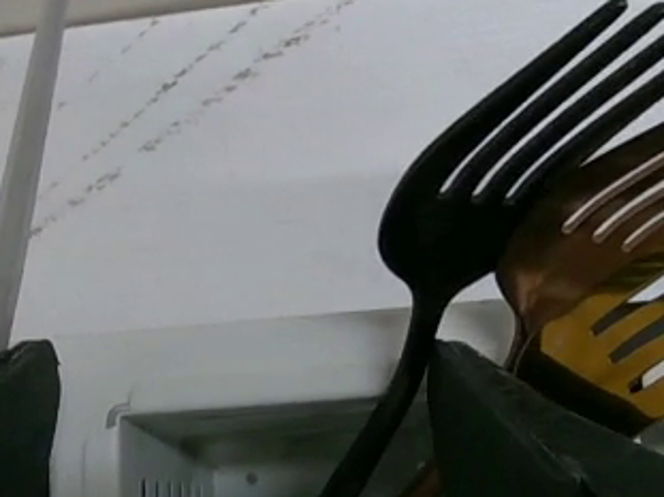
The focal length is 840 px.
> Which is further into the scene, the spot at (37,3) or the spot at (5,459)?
The spot at (37,3) is further away.
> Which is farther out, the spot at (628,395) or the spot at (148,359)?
The spot at (148,359) lies farther out.
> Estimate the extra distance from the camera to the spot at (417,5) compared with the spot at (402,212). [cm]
My estimate is 19.3cm.
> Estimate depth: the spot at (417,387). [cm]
15.3cm, roughly.
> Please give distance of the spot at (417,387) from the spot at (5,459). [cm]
roughly 7.3cm
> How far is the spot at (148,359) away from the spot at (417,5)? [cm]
About 21.5cm.
